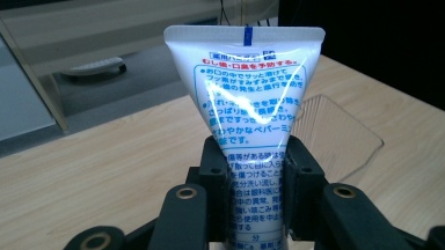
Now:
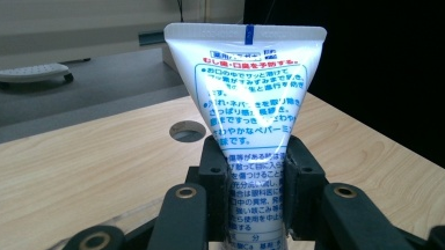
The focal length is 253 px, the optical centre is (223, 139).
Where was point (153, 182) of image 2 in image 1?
hidden
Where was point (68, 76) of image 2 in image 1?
[123, 67]
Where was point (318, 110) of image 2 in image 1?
[351, 78]
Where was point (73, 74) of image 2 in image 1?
[126, 65]
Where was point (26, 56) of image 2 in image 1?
[98, 52]
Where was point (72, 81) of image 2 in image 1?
[125, 71]
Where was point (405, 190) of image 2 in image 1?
[414, 127]
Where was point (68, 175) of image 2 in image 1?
[193, 124]
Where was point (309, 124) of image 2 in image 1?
[343, 88]
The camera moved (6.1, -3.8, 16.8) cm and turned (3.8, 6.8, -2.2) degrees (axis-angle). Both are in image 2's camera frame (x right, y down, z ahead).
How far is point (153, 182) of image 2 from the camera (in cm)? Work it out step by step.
Match in image 1: hidden, so can't triangulate
Depth ≈ 27.0 cm
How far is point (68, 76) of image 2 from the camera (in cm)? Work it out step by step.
Match in image 1: (123, 67)
Lens distortion: small
With the camera's turn undone = (123, 67) rotated by (-3.8, -6.8, 2.2) degrees = (91, 77)
Parallax in x = 91 - 68 = 23 px
Pixels from centre = 91 - 223 = -132 px
Depth = (focal length * move right - pixels from centre * move ahead) / parallax = (253 * 6.1 - (-132) * 16.8) / 23 = (1543.3 - (-2217.6)) / 23 = 3760.9 / 23 = 163.5 cm
